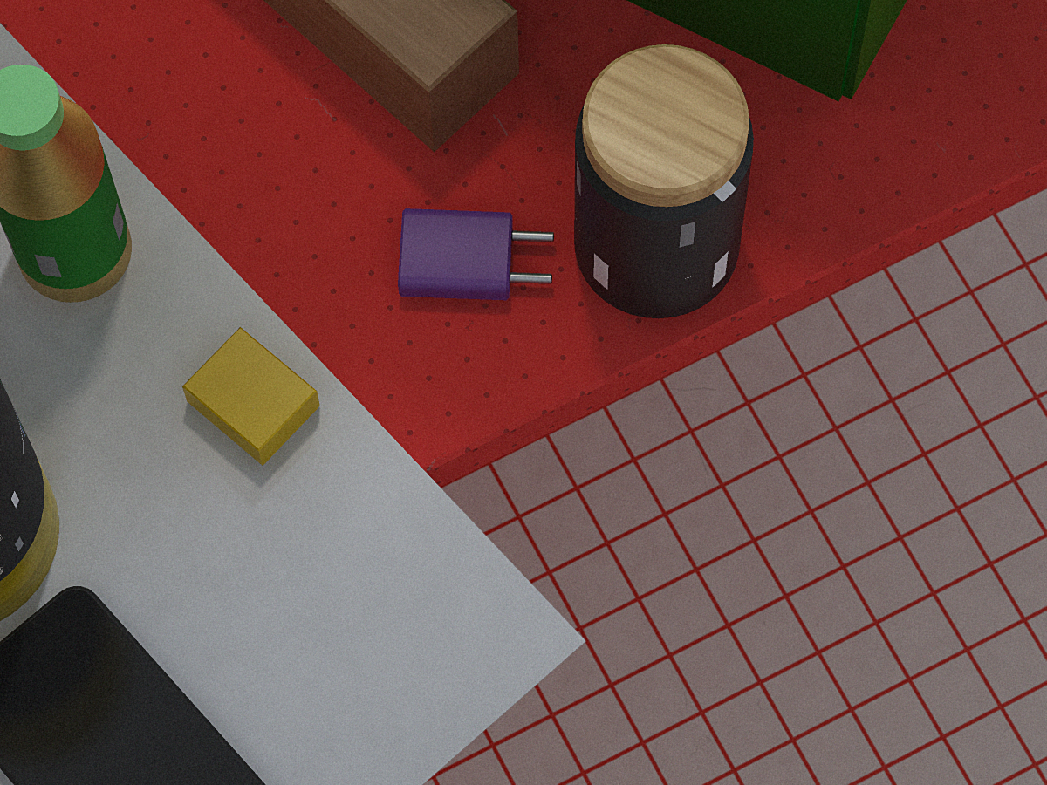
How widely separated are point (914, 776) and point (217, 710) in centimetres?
79.1

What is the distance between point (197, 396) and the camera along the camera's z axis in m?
1.274

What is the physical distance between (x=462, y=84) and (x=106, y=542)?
0.786ft

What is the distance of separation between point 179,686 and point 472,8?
302 millimetres

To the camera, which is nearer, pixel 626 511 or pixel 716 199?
pixel 716 199

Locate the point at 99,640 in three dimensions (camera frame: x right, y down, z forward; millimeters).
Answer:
(-169, 99, 1249)

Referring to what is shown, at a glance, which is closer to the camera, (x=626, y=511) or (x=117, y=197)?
(x=117, y=197)

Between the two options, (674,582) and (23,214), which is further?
(674,582)

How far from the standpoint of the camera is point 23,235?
4.099ft

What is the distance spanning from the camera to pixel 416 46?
4.209 feet

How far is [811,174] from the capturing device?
1327 millimetres

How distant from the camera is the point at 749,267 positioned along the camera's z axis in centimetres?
131.2

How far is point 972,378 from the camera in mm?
2033

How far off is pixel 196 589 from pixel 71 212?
16.1 centimetres

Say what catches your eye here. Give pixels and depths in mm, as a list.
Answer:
- block (251, 396): 1274 mm
- charger (461, 255): 1299 mm

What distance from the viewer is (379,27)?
1286mm

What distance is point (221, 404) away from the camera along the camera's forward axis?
1.273 metres

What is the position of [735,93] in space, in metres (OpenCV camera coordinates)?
(0.081, -0.115, 1.200)
